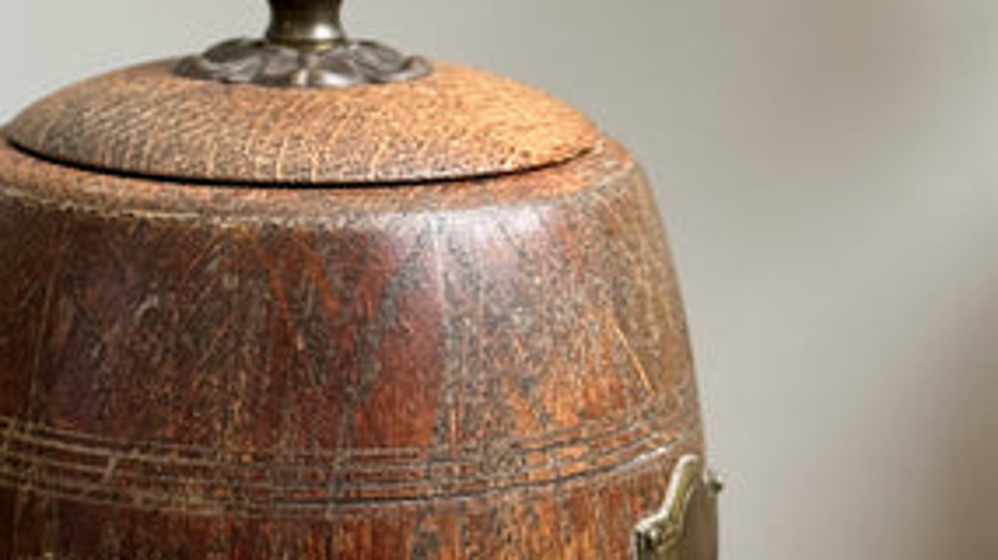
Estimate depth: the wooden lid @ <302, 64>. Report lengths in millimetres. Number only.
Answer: 610
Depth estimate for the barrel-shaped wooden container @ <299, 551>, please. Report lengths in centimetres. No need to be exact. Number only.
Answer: 57
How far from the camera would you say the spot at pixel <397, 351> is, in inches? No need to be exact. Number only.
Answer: 23
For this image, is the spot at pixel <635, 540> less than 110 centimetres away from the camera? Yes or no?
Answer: Yes.
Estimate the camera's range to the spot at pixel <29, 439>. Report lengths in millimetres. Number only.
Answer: 585
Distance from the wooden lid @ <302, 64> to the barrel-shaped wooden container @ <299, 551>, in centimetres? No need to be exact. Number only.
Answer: 8
